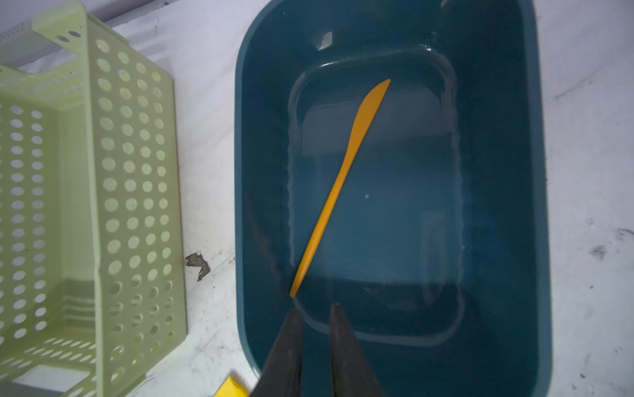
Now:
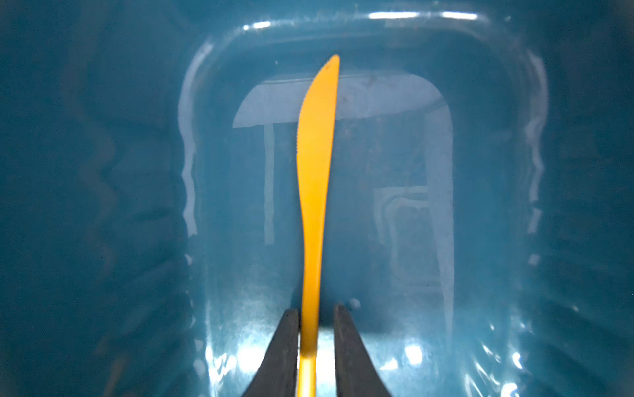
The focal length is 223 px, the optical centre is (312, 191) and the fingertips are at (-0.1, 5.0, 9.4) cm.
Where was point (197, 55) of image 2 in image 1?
[297, 80]
